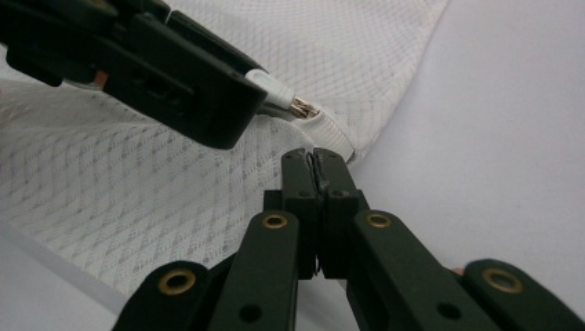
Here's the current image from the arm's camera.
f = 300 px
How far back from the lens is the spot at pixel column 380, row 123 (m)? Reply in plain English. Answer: The distance from the camera to the spot at pixel column 380, row 123 is 0.167 metres.
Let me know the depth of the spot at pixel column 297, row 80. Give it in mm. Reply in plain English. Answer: Looking through the camera, the spot at pixel column 297, row 80 is about 195 millimetres away.
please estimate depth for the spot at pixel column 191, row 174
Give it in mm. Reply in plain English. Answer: From the lens, the spot at pixel column 191, row 174 is about 119 millimetres away.
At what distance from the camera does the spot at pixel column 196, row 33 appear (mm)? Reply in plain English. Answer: The spot at pixel column 196, row 33 is at a depth of 88 millimetres.
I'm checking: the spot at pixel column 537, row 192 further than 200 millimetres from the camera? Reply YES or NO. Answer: NO
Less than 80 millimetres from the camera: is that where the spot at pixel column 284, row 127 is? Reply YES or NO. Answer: NO
